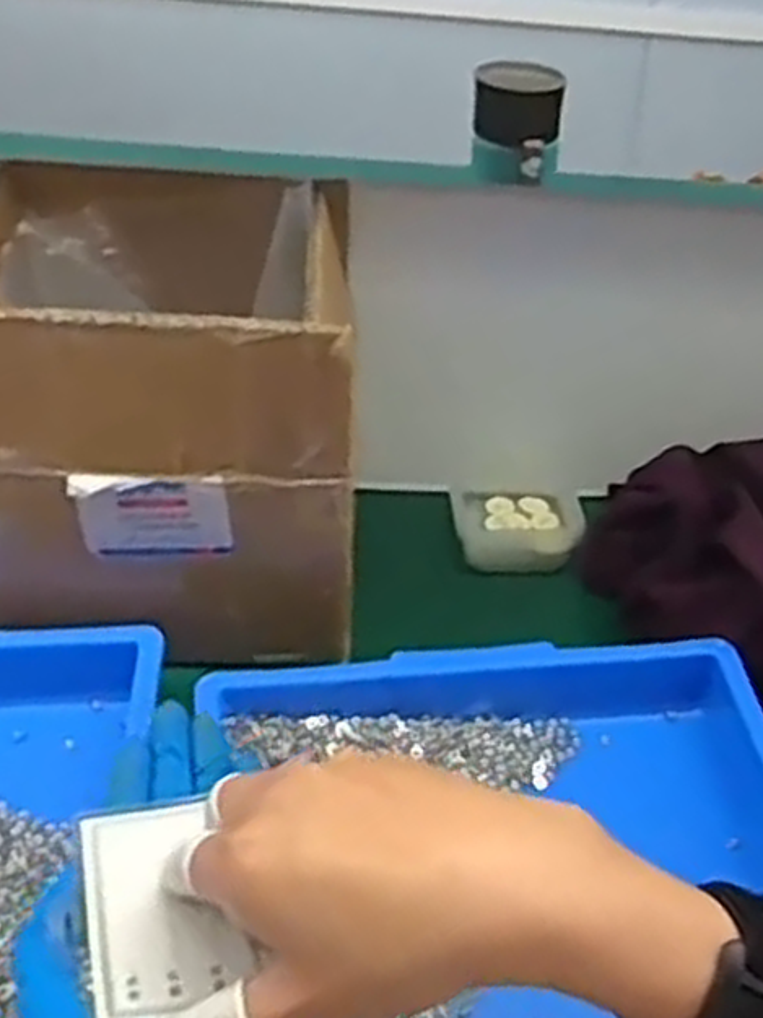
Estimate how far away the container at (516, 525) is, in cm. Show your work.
Endpoints: (453, 520), (585, 529)
Physical span ≈ 8.9 cm
Span in the image = √((585 - 453)² + (529 - 520)²) = 132 px
Focal length ≈ 1220 px
Distance from the camera = focal length × physical span / span in the image = 1220 × 8.9 / 132 = 82.3 cm
